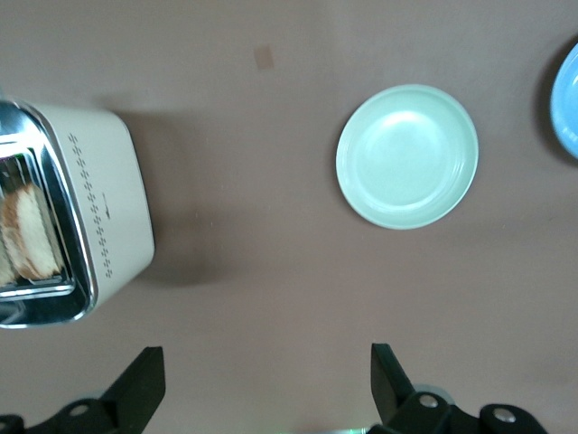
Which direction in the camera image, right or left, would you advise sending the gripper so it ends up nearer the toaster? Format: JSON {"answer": "left"}
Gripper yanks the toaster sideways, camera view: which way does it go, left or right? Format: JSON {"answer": "right"}
